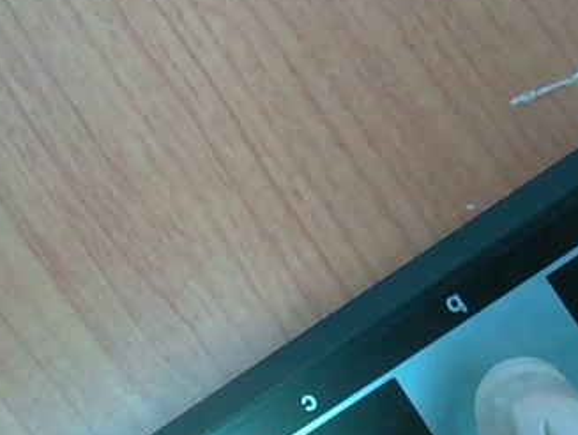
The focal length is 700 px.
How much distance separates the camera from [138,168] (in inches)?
6.03

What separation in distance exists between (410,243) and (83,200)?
71 mm

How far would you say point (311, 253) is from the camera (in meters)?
0.142

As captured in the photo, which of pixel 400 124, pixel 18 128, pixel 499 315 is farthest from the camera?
pixel 18 128

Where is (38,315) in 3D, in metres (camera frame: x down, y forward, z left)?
(0.021, 0.157, 0.053)

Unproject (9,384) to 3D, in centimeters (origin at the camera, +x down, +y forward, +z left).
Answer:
(3.6, 15.8, 6.0)

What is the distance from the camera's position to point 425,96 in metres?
0.138

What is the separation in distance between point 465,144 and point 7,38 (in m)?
0.102

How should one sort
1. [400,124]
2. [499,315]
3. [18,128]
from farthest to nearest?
[18,128], [400,124], [499,315]

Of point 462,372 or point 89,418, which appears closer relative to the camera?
point 462,372

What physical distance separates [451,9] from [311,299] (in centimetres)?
6.5

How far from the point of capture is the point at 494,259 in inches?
4.59

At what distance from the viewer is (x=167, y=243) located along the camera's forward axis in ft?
0.494

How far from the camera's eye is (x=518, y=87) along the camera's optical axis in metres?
0.133

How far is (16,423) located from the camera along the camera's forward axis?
0.515 feet

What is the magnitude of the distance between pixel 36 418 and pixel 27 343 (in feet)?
0.053

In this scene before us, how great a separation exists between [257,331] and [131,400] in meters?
0.031

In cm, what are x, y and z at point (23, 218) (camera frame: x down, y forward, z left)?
(0.0, 15.9, 5.6)

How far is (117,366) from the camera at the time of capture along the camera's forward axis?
0.498 feet

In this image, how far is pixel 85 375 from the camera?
6.04 inches

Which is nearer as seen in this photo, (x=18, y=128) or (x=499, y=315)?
(x=499, y=315)

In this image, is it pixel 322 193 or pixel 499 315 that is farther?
pixel 322 193

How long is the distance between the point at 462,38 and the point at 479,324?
0.191 feet
